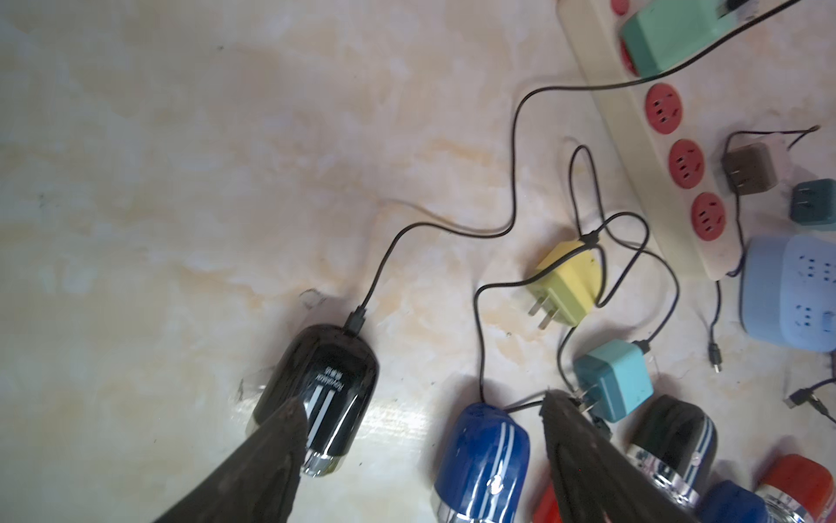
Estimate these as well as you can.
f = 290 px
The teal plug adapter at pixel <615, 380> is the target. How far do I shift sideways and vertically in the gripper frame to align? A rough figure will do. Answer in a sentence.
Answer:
The alignment correction needed for the teal plug adapter at pixel <615, 380> in the end effector's frame is 6 inches right and 3 inches down.
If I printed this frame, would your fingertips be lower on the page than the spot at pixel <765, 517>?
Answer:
No.
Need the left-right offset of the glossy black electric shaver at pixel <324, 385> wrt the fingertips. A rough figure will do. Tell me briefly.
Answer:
Approximately 2 inches left.
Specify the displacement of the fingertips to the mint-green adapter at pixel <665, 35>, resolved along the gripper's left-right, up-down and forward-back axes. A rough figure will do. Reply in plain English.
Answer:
To get to the mint-green adapter at pixel <665, 35>: 6 inches right, 5 inches up and 7 inches forward.
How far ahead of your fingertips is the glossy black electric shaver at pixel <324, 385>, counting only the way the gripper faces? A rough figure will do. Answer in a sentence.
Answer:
It's 2 inches.
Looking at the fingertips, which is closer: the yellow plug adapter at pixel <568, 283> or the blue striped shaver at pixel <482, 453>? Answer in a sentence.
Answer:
The blue striped shaver is the nearer one.
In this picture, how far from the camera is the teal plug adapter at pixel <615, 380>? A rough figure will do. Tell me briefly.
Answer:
Looks like 8 inches.
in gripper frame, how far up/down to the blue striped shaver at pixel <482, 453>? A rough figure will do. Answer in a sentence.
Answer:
The up/down move of the end effector in its own frame that lines it up with the blue striped shaver at pixel <482, 453> is 4 inches down.
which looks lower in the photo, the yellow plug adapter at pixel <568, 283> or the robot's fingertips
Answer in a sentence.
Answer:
The robot's fingertips are lower in the photo.
